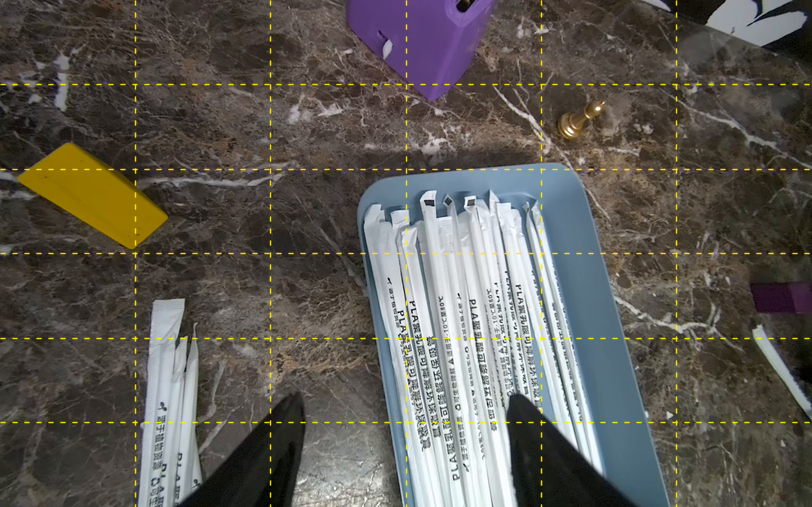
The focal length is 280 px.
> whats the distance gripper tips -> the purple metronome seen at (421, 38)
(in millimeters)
234
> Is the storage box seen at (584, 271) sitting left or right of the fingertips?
right
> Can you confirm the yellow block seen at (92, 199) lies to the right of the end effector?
no
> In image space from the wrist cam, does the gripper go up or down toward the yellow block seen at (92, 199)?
up
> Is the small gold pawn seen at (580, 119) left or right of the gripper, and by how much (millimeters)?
right 175
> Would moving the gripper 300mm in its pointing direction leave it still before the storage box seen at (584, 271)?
no
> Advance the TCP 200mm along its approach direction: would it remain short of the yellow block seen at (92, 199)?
no
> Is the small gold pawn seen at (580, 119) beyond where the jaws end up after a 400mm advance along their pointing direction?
no
